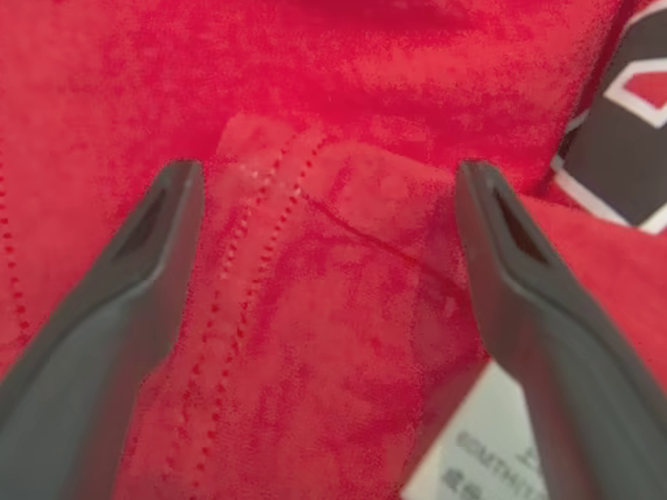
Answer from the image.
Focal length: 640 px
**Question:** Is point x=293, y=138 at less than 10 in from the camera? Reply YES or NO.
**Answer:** YES.

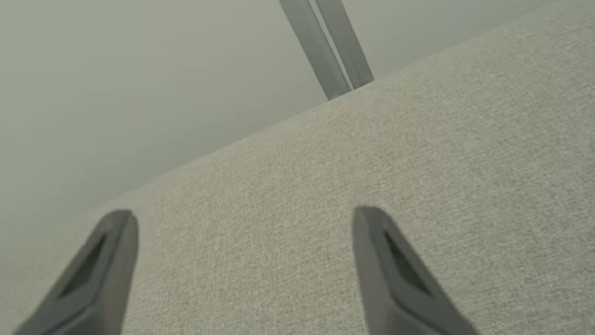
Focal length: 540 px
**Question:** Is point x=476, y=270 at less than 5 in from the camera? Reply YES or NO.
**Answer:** NO.

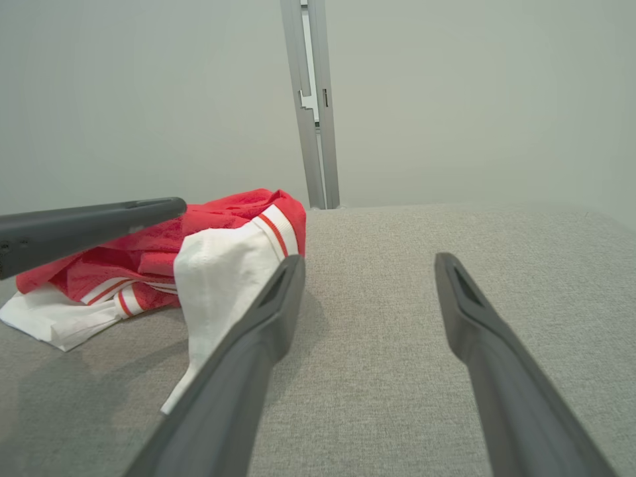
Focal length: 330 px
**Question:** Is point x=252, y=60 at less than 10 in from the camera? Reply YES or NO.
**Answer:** NO.

